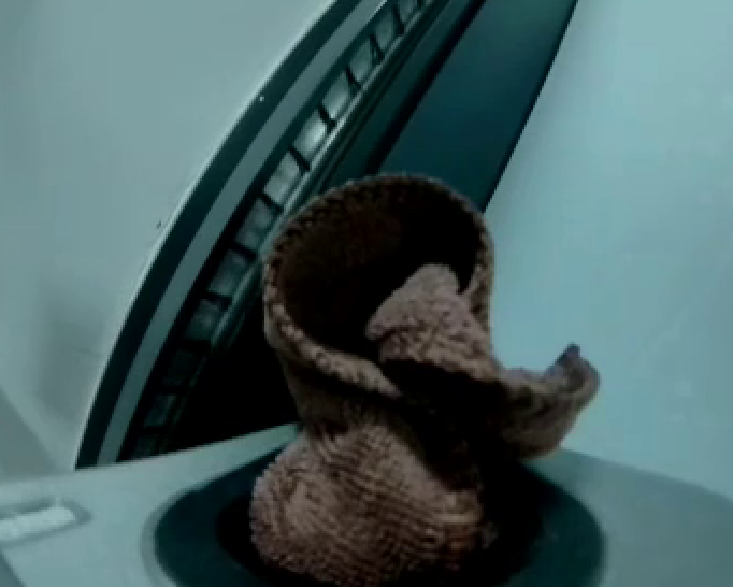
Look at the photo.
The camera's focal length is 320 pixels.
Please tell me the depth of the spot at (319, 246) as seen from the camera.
7.4 cm
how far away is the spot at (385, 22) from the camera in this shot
8.1 cm
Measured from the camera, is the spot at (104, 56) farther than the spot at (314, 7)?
no
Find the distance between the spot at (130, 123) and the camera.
12.4 cm
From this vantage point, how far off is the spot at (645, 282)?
8.2 cm
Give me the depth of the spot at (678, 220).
7.8 cm
